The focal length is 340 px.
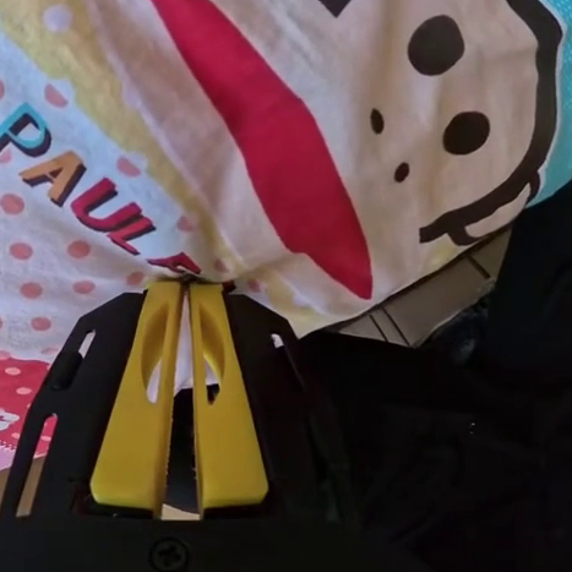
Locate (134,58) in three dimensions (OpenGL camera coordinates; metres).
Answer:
(-0.045, 0.077, -0.093)

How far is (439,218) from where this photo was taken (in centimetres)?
17.6

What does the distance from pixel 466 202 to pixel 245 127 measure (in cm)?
12.5

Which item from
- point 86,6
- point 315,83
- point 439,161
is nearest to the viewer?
point 86,6

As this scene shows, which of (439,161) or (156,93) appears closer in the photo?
(156,93)

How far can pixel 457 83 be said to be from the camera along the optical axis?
131 millimetres

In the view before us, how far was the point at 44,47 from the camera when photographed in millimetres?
77

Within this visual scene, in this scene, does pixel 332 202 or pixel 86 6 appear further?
pixel 332 202

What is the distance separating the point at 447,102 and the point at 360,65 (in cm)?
5.0

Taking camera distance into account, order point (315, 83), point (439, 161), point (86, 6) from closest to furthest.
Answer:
1. point (86, 6)
2. point (315, 83)
3. point (439, 161)

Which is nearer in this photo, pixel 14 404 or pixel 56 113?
pixel 56 113

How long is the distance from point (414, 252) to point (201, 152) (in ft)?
0.410

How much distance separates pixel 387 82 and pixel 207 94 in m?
0.069

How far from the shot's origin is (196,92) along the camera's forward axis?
10.9 cm

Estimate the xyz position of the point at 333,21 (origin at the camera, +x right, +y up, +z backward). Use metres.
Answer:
(0.022, 0.088, -0.100)

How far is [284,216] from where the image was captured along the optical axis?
0.148m

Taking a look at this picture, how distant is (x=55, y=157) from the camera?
0.101m

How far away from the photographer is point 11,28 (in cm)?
6.9

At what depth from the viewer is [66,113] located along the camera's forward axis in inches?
3.69

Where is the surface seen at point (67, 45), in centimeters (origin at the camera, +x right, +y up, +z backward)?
(-6.5, 8.1, -8.1)

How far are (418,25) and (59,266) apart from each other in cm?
18.0

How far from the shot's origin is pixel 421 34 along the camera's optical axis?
114 mm

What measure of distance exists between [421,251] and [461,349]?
440 millimetres
